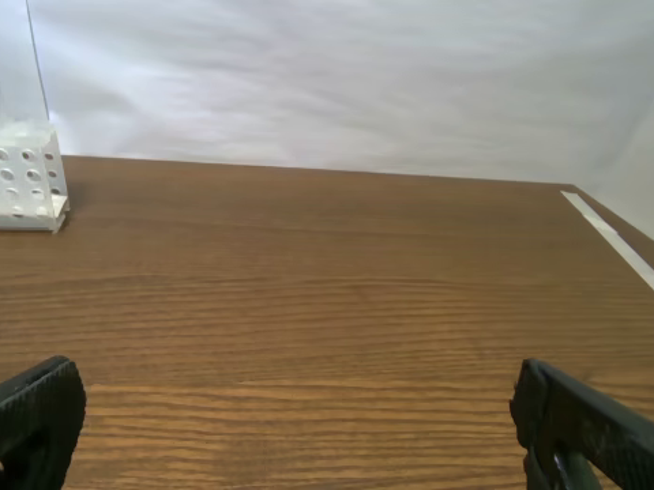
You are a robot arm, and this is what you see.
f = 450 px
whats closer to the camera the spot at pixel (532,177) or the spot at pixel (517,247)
The spot at pixel (517,247)

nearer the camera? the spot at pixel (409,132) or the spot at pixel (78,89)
The spot at pixel (78,89)

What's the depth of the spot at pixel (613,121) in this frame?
68.7 centimeters

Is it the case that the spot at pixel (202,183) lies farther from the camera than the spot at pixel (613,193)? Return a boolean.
False

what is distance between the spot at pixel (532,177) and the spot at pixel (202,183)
50.2 centimeters

